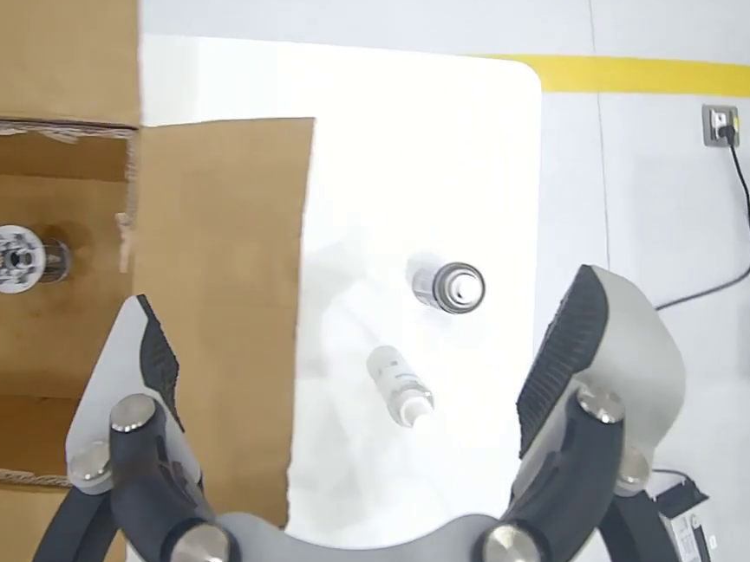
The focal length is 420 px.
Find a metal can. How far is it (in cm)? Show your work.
Location: (452, 287)
Endpoints: (448, 263), (448, 312)
Span in pixels = 312 - 263 = 49 px
Real span ≈ 4.1 cm
Depth = focal length × real span / span in pixels = 420 × 4.1 / 49 = 35.1 cm
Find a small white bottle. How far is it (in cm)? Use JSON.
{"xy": [409, 401], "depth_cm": 33.3}
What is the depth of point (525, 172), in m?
0.453
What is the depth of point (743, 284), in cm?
110.8
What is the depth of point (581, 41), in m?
1.098
